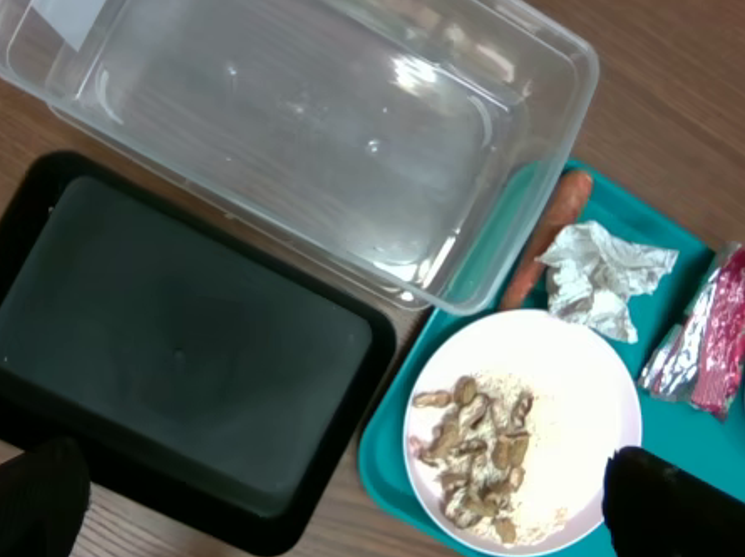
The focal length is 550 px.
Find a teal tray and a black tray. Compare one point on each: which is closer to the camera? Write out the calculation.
Teal tray: pixel (712, 449), depth ≈ 44.5 cm
Black tray: pixel (136, 338), depth ≈ 38.7 cm
Compare the depths: 38.7 < 44.5
Answer: black tray
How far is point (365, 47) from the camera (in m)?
0.408
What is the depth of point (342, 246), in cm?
40.7
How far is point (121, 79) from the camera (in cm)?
38.8
